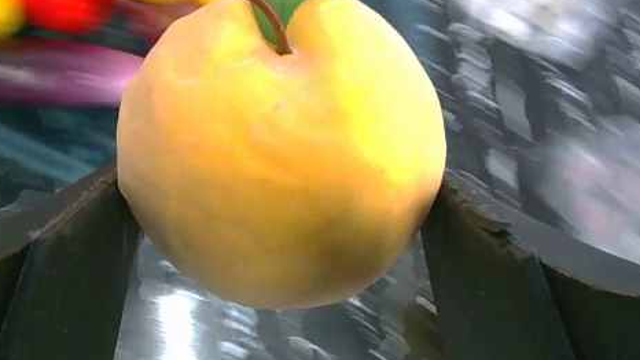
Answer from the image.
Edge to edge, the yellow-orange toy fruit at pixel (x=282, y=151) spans 2.8 inches.
